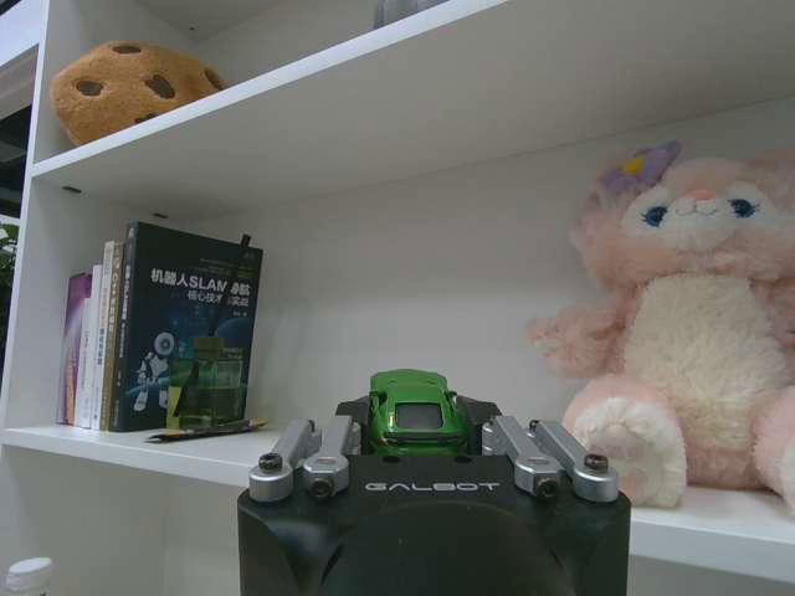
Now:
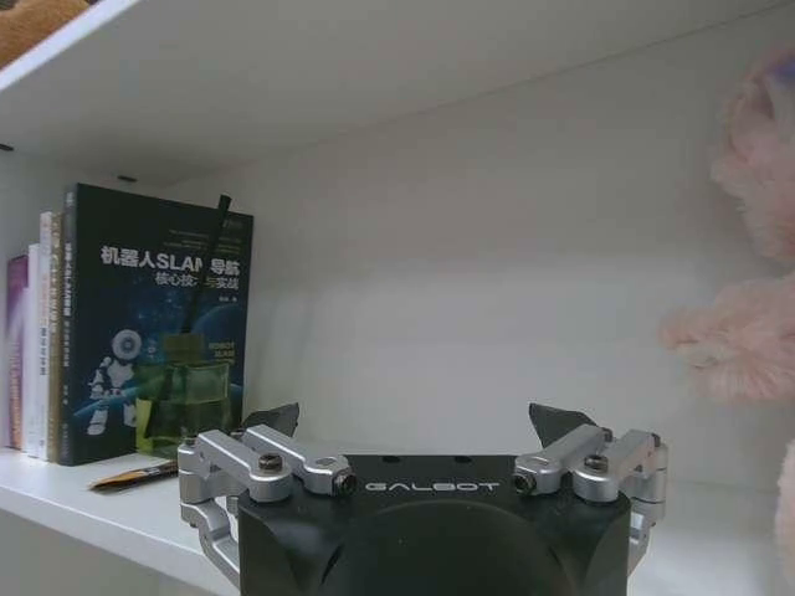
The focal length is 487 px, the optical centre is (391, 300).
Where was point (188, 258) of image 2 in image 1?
[212, 280]
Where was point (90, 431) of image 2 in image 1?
[135, 407]
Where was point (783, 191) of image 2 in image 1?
[598, 252]
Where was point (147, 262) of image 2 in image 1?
[182, 282]
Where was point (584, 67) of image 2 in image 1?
[505, 159]
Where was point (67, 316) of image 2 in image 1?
[124, 319]
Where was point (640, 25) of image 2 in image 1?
[536, 137]
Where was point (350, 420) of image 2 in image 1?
[333, 408]
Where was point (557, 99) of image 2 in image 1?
[487, 179]
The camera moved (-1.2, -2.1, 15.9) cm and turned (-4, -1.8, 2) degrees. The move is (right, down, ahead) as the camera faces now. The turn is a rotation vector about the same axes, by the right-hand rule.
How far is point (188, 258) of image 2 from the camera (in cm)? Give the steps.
In image 1: (212, 280)
Lens distortion: small
With the camera's turn undone = (212, 280) rotated by (4, 1.8, -2) degrees = (227, 252)
Shift in x = 227 − 188 = 39 px
Pixels from centre = 227 − 391 = -164 px
Depth = (focal length × move right − pixels from centre × move ahead) / shift = (487 × (-1.2) − (-164) × 15.9) / 39 = (-584.4 − (-2607.6)) / 39 = 2023.2 / 39 = 51.9 cm
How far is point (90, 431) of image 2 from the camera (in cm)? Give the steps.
In image 1: (135, 407)
Lens distortion: small
With the camera's turn undone = (135, 407) rotated by (4, 1.8, -2) degrees = (161, 379)
Shift in x = 161 − 90 = 71 px
Pixels from centre = 161 − 391 = -230 px
Depth = (focal length × move right − pixels from centre × move ahead) / shift = (487 × (-1.2) − (-230) × 15.9) / 71 = (-584.4 − (-3657)) / 71 = 3072.6 / 71 = 43.3 cm
